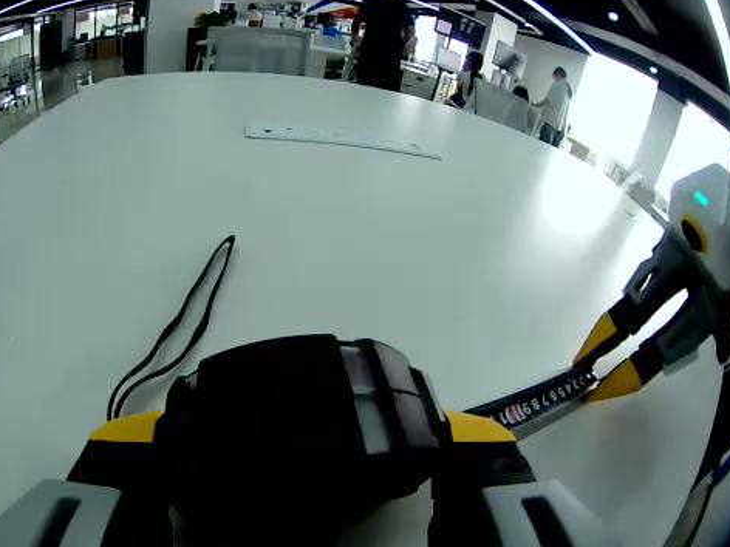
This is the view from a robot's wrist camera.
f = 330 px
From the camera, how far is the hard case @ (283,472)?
~2.2 in
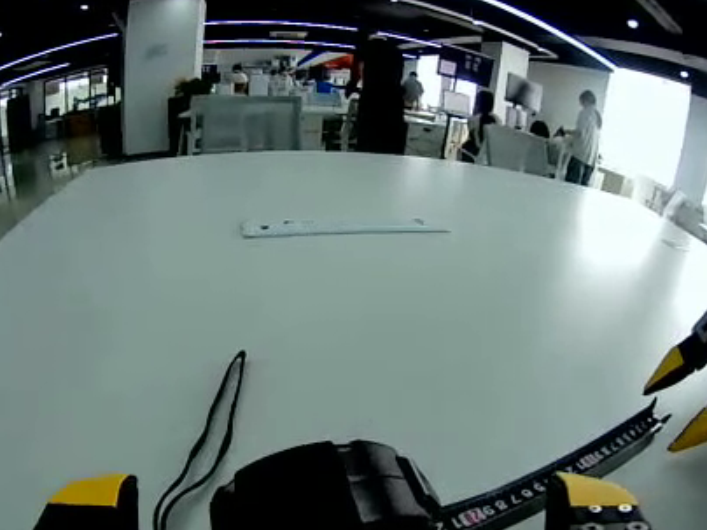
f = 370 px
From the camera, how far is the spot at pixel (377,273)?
~15.6 in
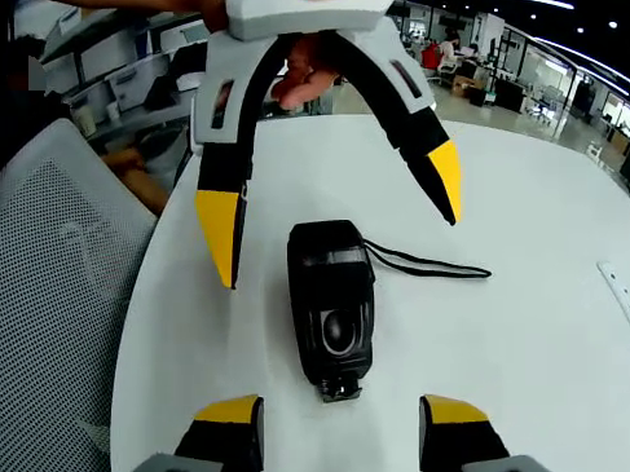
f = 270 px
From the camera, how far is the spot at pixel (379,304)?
~8.2 in
